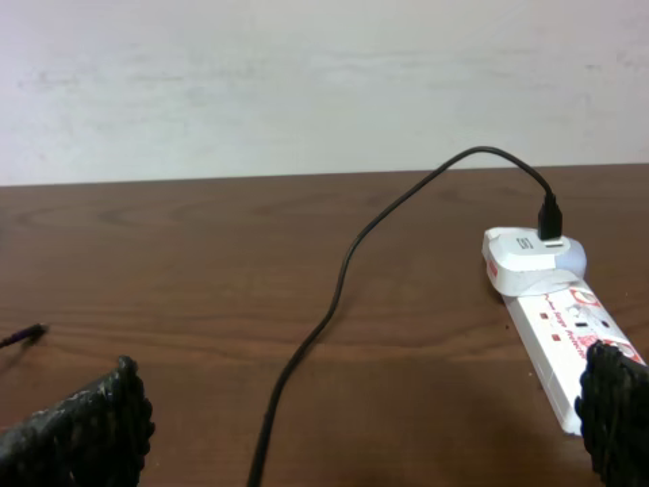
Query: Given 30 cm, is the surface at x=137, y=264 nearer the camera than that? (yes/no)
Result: no
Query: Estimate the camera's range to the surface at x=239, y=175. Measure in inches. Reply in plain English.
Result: Seen from the camera, the surface at x=239, y=175 lies at a depth of 25.1 in.
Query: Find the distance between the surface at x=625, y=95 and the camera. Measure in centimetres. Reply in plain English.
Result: The estimated depth of the surface at x=625, y=95 from the camera is 53.4 cm.
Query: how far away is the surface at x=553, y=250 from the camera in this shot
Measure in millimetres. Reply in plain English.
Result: The surface at x=553, y=250 is at a depth of 313 mm.
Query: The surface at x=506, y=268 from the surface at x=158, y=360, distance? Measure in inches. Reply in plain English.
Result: The straight-line distance between the surface at x=506, y=268 and the surface at x=158, y=360 is 10.7 in.
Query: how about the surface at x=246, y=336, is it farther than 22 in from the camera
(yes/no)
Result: no
